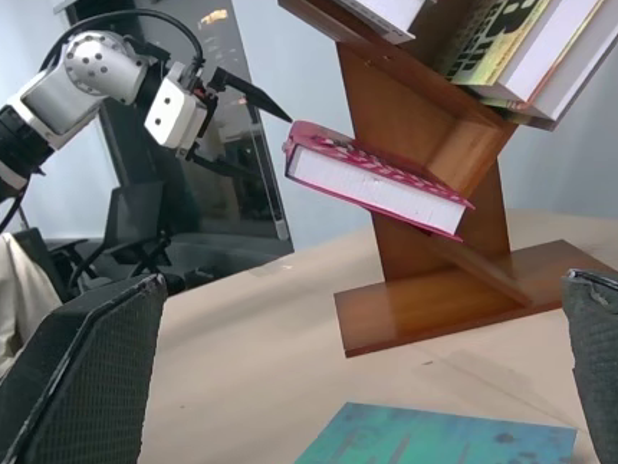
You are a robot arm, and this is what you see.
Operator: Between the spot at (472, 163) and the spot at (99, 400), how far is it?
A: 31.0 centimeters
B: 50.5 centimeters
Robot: B
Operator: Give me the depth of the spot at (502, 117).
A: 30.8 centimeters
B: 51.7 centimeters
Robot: B
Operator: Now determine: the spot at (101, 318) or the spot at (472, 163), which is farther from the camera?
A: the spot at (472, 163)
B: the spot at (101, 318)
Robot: A
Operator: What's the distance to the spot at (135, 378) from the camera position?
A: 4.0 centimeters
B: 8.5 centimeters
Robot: B
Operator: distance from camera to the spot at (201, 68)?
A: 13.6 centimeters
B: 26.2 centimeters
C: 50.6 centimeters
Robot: C
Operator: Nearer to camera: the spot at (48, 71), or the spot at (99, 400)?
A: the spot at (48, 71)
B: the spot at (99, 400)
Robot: B
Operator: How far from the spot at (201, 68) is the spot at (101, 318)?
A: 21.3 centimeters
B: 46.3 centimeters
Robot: B
